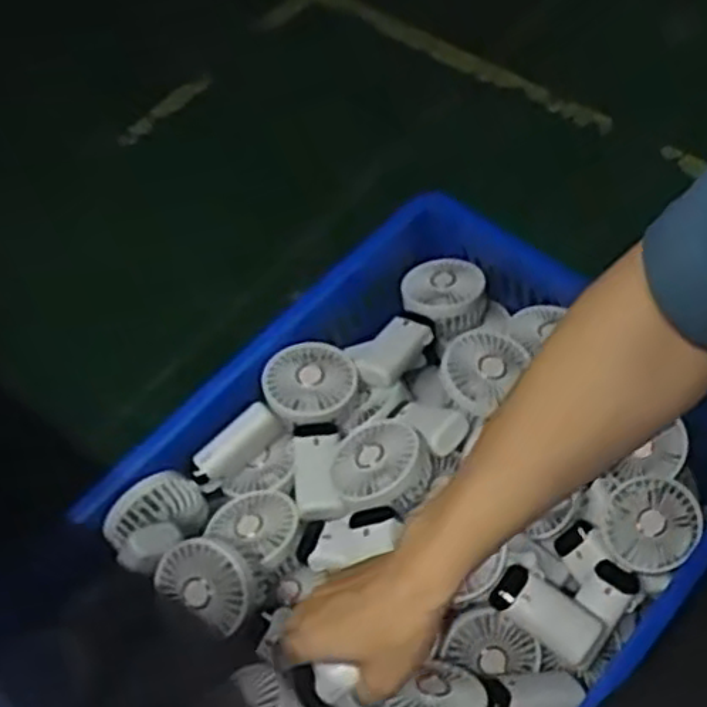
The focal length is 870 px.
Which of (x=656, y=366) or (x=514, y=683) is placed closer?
(x=656, y=366)

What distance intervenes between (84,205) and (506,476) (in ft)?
3.973

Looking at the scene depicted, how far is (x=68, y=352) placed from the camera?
5.176 feet

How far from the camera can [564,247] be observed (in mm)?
1749

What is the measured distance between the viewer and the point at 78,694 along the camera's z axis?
2.448ft

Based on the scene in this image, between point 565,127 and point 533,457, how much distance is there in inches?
55.48

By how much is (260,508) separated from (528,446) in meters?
0.441

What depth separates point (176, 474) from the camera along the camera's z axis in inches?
33.82

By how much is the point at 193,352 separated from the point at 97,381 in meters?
0.170

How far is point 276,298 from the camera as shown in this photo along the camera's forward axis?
1727 mm

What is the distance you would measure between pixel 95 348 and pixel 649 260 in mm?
1308

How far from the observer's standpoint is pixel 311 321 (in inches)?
38.52

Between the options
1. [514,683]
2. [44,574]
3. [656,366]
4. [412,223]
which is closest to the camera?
[656,366]

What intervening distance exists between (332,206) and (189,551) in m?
1.036

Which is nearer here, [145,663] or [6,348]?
[145,663]

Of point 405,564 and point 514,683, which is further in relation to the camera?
point 514,683

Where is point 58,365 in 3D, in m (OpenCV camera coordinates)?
(-0.474, 0.032, 1.575)

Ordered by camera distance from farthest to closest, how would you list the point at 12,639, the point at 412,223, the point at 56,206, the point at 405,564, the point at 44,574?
the point at 56,206 → the point at 412,223 → the point at 44,574 → the point at 12,639 → the point at 405,564

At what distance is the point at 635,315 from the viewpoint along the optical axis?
1.408 feet

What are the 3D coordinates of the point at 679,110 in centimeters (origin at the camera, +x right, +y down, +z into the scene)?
(66.4, -49.2, 175.6)

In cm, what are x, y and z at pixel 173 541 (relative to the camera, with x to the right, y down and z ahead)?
(-15.2, 16.7, 78.2)

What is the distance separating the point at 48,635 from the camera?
0.807 m

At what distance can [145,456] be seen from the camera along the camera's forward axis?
0.862m
